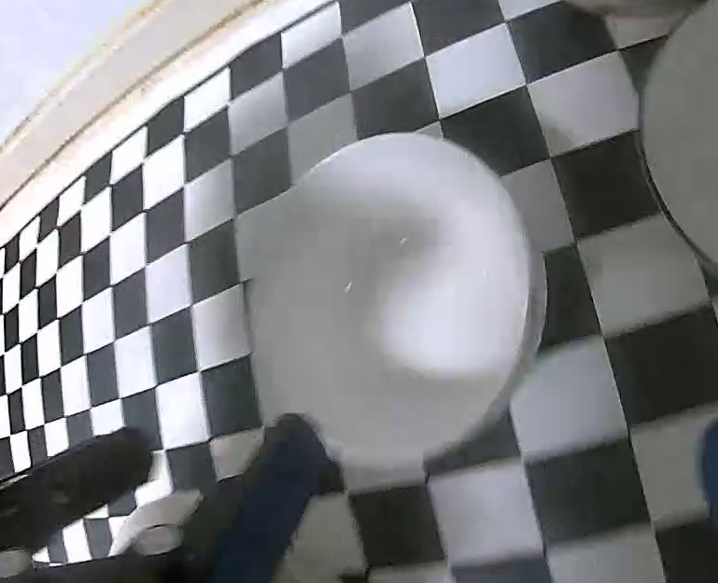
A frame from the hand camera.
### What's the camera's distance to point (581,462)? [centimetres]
19.7 cm

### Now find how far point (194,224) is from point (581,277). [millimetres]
224 mm

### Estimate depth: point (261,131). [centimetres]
31.2 cm

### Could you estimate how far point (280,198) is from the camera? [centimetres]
29.6 cm

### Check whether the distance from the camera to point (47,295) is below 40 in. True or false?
true

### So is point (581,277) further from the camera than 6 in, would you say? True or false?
true

